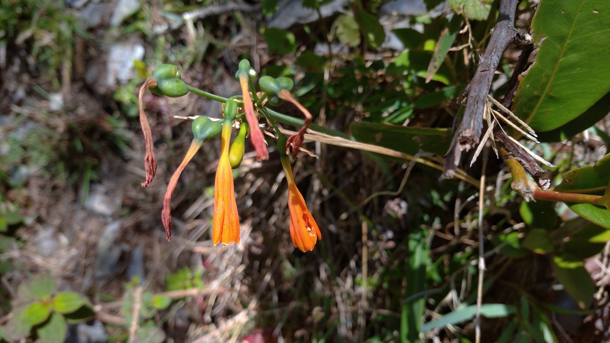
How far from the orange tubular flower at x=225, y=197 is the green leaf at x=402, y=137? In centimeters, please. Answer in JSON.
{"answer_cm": 7.1}
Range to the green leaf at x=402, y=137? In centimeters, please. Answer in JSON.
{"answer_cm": 14.5}
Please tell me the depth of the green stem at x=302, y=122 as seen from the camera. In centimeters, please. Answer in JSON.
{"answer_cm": 13.8}
